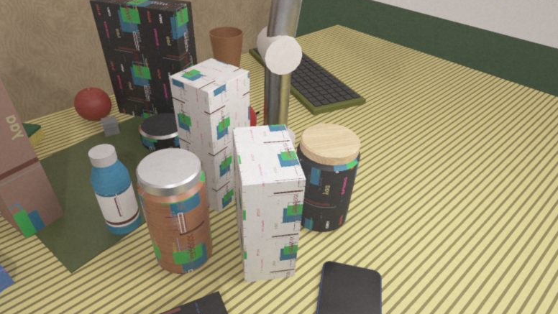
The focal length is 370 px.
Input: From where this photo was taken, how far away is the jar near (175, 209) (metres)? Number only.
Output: 0.374
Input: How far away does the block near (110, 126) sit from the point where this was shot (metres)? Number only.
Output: 0.662
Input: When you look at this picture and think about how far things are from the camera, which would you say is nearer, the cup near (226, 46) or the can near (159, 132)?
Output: can
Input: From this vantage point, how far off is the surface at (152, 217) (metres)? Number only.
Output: 0.385
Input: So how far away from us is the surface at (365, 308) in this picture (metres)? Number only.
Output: 0.413
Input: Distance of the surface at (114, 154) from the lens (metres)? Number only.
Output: 0.432
